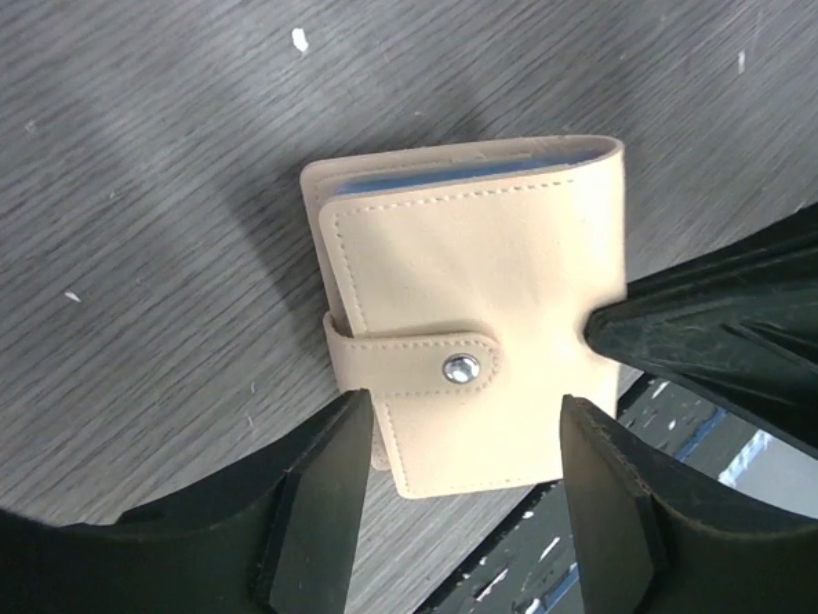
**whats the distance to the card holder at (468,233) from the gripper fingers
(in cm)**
4.3 cm.

